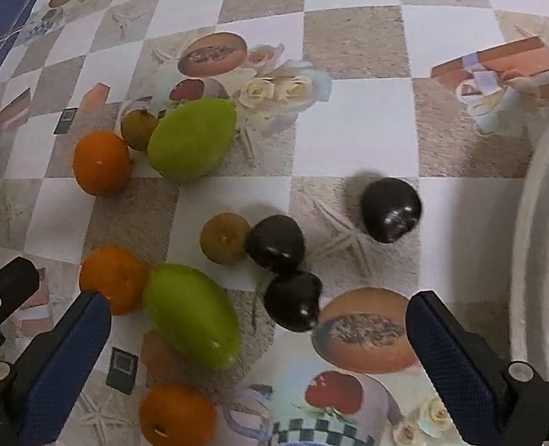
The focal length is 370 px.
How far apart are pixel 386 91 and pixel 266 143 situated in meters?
0.07

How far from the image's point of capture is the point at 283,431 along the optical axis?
0.16 meters

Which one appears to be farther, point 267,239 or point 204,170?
point 204,170

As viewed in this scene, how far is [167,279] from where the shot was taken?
6.38 inches

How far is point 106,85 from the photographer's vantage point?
26.1 centimetres

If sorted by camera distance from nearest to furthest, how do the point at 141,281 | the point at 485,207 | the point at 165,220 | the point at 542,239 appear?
the point at 542,239
the point at 485,207
the point at 141,281
the point at 165,220

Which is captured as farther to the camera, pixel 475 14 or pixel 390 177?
pixel 475 14

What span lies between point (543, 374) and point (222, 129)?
20.2cm

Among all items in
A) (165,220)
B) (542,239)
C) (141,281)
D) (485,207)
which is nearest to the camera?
(542,239)

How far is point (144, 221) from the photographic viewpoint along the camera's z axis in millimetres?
212

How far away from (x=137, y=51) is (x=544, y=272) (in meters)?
0.31

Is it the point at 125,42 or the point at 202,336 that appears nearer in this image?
the point at 202,336

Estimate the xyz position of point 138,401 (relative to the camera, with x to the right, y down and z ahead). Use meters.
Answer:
(-0.074, 0.101, 0.179)

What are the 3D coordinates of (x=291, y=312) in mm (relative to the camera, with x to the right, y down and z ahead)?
(7, 38, 155)

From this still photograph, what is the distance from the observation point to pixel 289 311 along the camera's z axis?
0.15 meters

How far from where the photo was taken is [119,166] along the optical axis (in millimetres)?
206

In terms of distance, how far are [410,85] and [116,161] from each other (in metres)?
0.18

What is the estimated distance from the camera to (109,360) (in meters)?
0.19

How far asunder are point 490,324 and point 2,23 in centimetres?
68.2

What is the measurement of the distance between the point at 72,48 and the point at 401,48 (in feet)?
0.98

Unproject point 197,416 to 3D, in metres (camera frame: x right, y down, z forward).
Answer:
(-0.033, 0.087, 0.148)

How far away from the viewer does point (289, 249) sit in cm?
16.6

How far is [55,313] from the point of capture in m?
0.21
